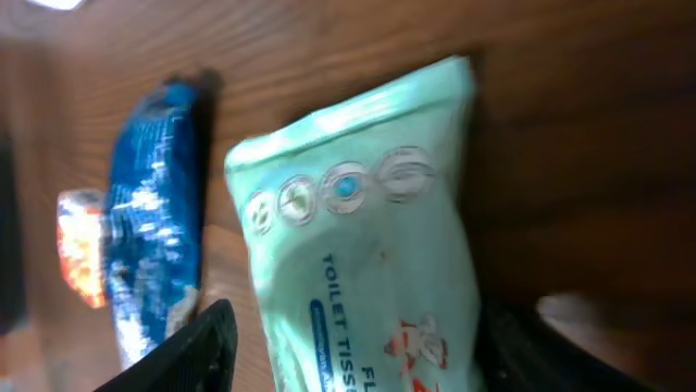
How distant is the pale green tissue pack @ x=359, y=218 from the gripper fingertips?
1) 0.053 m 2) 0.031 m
2)
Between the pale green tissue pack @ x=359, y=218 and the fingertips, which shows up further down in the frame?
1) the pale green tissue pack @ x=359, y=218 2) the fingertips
2)
